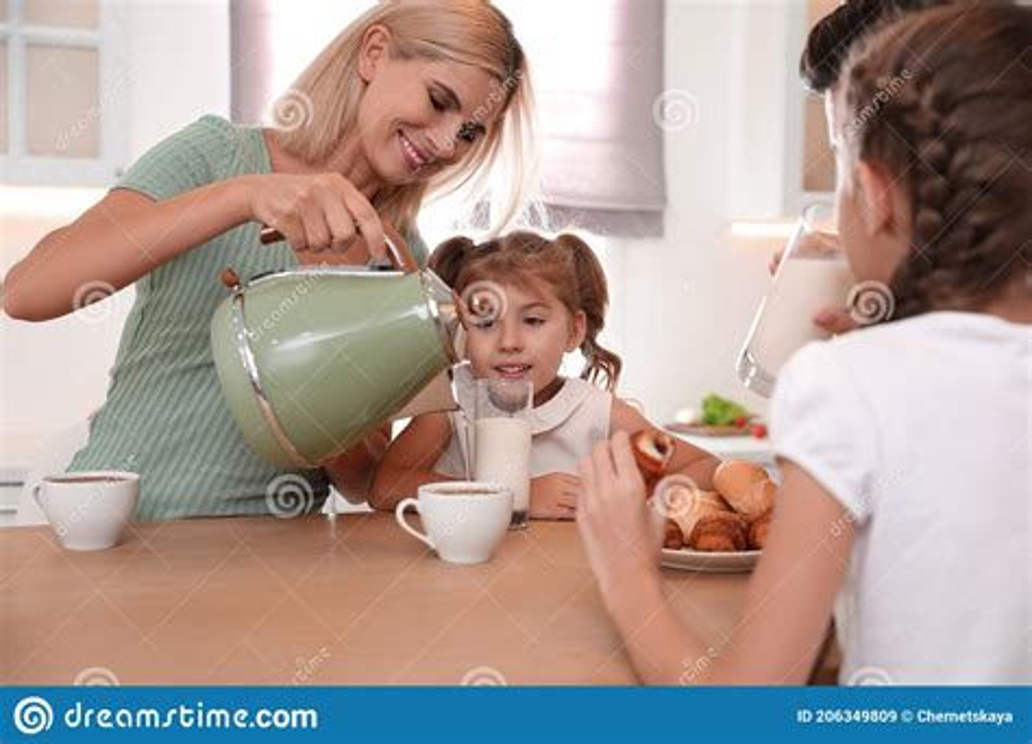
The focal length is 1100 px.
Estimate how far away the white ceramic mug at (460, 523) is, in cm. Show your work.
Endpoints: (395, 517), (511, 517)
Actual span: about 9.3 cm
Apparent span = 511 - 395 = 116 px
Depth = focal length * actual span / apparent span = 1100 * 9.3 / 116 = 88.2 cm
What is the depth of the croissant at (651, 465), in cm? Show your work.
Endpoints: (634, 432), (651, 494)
Actual span: about 4.3 cm
Apparent span = sqrt((651 - 634)^2 + (494 - 432)^2) = 64 px
Depth = focal length * actual span / apparent span = 1100 * 4.3 / 64 = 73.9 cm
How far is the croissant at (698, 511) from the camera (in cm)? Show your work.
Endpoints: (658, 501), (689, 541)
Actual span: about 4.2 cm
Apparent span = sqrt((689 - 658)^2 + (541 - 501)^2) = 51 px
Depth = focal length * actual span / apparent span = 1100 * 4.2 / 51 = 90.6 cm
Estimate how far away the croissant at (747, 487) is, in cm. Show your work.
Endpoints: (712, 486), (775, 486)
Actual span: about 5.4 cm
Apparent span = 775 - 712 = 63 px
Depth = focal length * actual span / apparent span = 1100 * 5.4 / 63 = 94.3 cm
